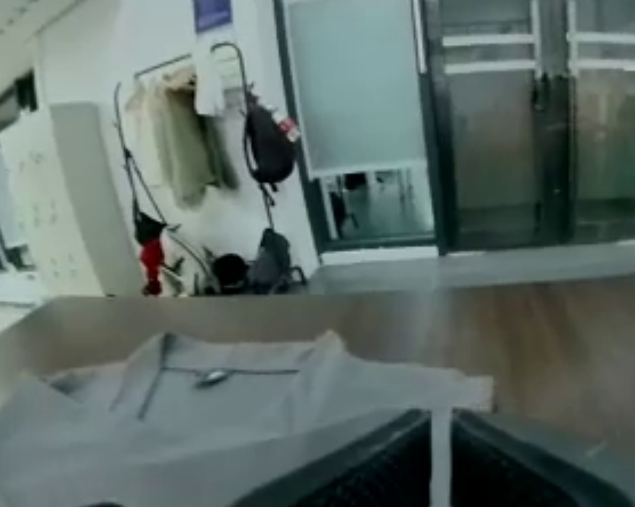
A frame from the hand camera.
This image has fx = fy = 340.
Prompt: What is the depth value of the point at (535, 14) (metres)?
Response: 1.52 metres

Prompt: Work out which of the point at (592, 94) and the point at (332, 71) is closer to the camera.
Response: The point at (592, 94)

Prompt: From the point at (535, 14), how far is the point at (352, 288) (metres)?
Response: 2.07 metres

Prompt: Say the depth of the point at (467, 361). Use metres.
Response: 0.26 metres

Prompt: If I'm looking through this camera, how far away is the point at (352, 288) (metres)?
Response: 2.16 metres

